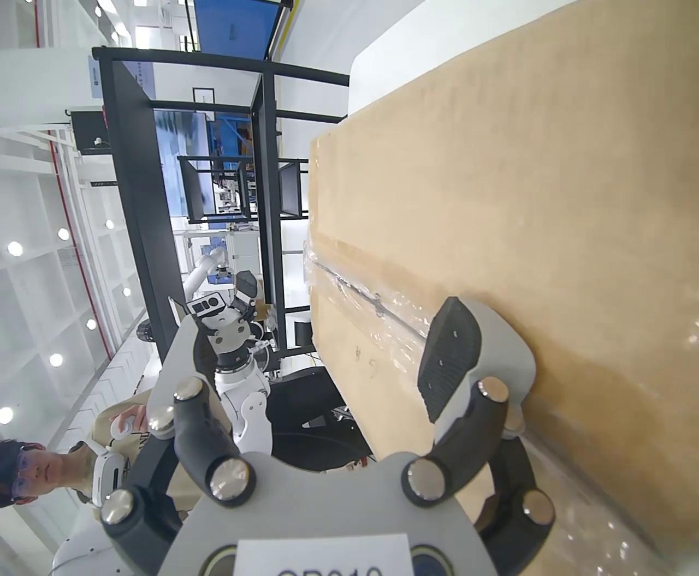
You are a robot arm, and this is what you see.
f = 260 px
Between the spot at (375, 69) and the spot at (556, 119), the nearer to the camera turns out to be the spot at (556, 119).
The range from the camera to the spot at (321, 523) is 4.9 cm.
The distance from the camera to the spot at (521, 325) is 8.9 cm.
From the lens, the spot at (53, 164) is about 309.6 cm away.
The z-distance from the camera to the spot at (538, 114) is 7.4 cm.
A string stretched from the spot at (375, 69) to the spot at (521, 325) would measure 49.4 cm.
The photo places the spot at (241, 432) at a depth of 45.4 cm.
